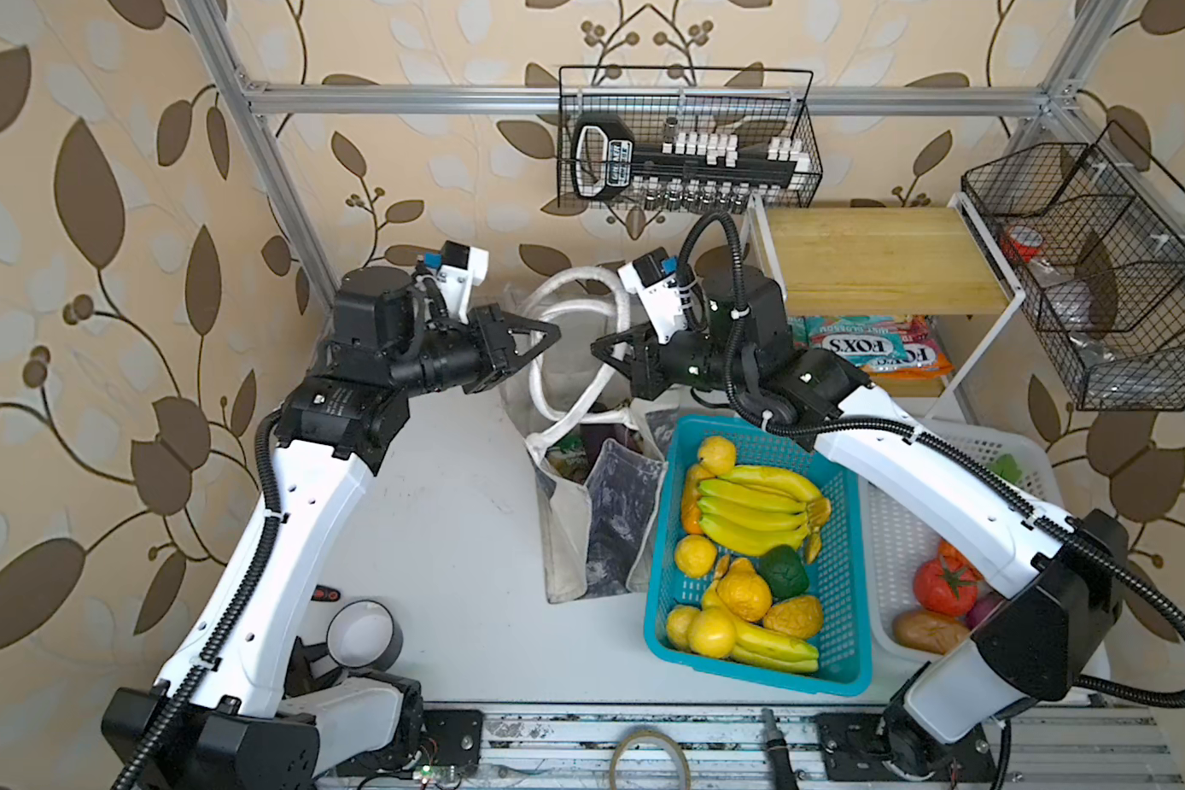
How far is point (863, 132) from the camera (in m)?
0.990
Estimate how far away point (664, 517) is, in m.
0.822
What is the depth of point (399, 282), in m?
0.518
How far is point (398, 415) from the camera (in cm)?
52.3
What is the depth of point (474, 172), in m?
1.042
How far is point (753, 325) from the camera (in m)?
0.549
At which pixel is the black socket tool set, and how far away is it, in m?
(695, 172), 0.849 m
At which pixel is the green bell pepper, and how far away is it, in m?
(783, 566), 0.833 m
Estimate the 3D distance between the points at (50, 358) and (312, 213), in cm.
55.2
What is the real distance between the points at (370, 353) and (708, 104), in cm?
65.2
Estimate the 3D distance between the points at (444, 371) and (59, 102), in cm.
50.0
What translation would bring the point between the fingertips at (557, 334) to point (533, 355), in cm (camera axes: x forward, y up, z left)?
-3.3, -2.3, 2.3
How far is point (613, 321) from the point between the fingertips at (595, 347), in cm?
5.2
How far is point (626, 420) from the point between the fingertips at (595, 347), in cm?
9.6
